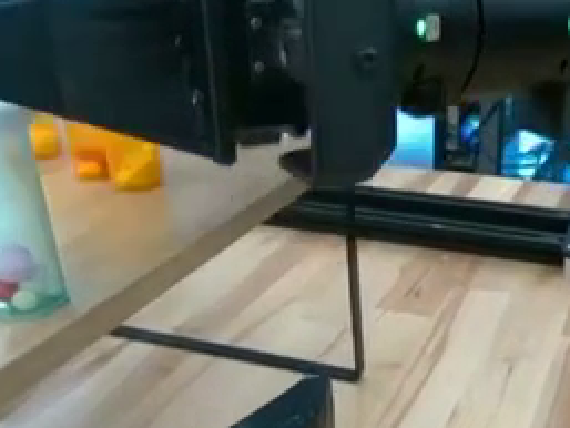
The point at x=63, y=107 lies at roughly 197 millimetres from the camera.
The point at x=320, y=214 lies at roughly 643 millimetres from the camera.
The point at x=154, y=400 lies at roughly 430 millimetres from the camera.
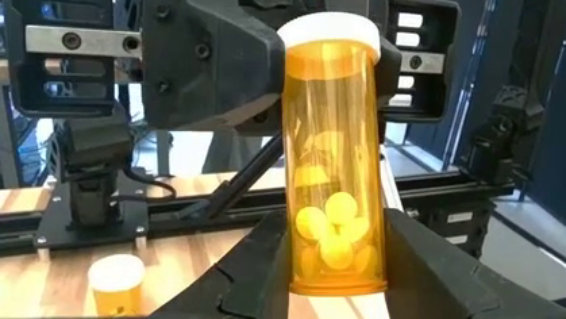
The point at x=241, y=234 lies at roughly 576 millimetres from the camera.
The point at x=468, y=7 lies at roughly 2846 millimetres from the camera.
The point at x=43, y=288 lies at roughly 457 millimetres from the camera.
